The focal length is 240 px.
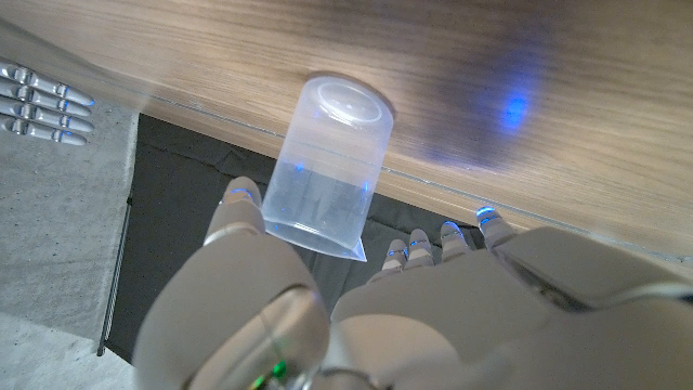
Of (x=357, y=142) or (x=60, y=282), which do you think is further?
(x=60, y=282)

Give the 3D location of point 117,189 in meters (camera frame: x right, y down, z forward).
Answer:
(-0.616, -0.032, 0.662)

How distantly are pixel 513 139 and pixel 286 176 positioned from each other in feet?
0.417

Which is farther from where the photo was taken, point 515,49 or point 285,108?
point 285,108

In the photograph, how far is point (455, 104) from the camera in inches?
4.64

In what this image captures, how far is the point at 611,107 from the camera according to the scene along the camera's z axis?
0.291ft

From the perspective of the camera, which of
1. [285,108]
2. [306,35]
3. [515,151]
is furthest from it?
[285,108]

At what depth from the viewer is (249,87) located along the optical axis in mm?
185

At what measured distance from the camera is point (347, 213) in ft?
0.457

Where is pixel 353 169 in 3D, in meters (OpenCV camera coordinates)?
(0.007, -0.017, 0.140)

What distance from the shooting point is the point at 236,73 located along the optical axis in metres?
0.168

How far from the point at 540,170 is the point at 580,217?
117mm

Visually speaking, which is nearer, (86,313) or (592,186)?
(592,186)

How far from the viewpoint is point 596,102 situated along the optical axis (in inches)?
3.50

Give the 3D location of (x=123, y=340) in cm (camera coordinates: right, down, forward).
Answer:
(-67.3, 39.5, 74.5)

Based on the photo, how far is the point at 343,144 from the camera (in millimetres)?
138

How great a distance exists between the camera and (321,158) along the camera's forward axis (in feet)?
0.443

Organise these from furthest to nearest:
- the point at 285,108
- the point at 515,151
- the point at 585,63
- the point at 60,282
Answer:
the point at 60,282
the point at 285,108
the point at 515,151
the point at 585,63

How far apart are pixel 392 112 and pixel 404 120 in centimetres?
1.2

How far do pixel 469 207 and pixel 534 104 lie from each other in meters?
0.274

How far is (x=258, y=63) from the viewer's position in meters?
0.145

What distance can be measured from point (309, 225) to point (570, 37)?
0.118 meters

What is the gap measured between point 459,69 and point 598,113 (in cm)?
5.6
